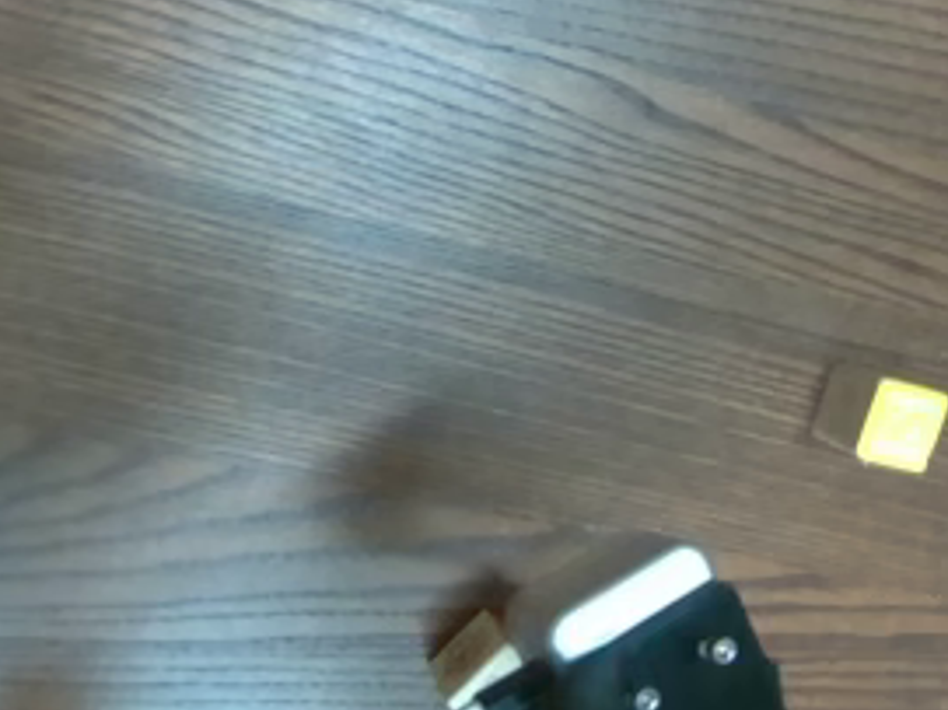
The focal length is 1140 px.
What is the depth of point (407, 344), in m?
0.391
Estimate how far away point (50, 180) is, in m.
0.359
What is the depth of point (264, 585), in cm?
39.8
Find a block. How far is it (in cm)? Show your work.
Position in the image: (883, 414)
Edges: (820, 401), (936, 437)
Size in pixels = sqrt((936 - 820)**2 + (437 - 401)**2) = 121 px
Actual size ~ 4.1 cm
Distance from the camera = focal length * actual size / size in pixels = 1140 * 4.1 / 121 = 38.6 cm
